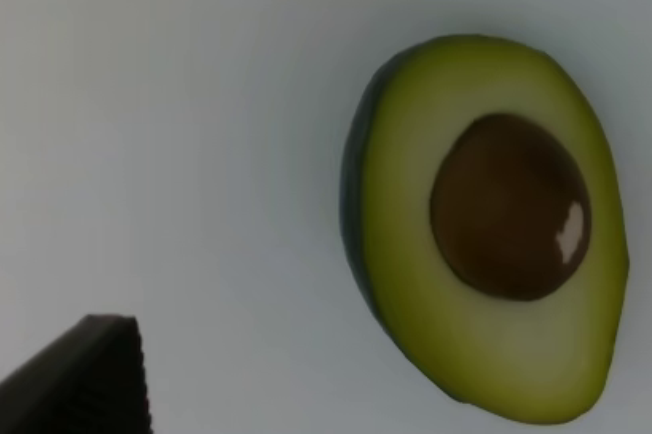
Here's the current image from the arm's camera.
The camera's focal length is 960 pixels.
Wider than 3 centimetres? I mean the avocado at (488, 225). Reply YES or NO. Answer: YES.
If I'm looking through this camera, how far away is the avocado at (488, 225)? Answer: Approximately 19.6 centimetres.
